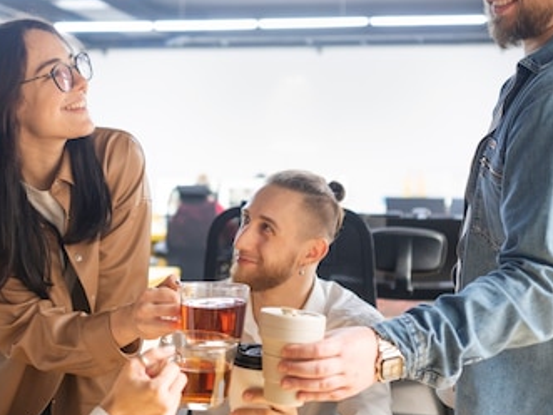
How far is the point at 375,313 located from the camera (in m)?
2.13

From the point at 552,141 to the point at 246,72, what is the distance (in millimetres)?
12815

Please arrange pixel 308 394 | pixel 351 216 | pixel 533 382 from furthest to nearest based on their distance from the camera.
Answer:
pixel 351 216 > pixel 533 382 > pixel 308 394

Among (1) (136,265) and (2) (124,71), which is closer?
(1) (136,265)

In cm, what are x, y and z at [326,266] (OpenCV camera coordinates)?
(15, 18, 261)

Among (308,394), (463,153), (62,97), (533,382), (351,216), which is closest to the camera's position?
(308,394)

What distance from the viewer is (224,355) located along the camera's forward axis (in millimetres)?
1360

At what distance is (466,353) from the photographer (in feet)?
4.13

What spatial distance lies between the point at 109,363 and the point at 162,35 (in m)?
13.0

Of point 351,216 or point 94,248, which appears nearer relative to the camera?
point 94,248

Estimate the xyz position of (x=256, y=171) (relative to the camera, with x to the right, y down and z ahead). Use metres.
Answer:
(-0.32, -0.57, 13.82)

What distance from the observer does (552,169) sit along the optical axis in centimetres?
133

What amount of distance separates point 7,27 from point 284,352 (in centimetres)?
121

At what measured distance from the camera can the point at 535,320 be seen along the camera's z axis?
1.30 m

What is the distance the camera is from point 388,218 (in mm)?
6081

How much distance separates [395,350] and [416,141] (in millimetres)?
12269

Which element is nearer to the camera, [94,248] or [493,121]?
[493,121]

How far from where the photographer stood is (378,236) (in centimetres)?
506

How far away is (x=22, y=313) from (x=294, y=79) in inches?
478

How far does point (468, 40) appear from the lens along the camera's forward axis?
13.3m

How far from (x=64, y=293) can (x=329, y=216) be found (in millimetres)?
669

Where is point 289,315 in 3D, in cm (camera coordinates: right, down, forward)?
(2, 15, 122)

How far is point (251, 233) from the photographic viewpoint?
208 centimetres
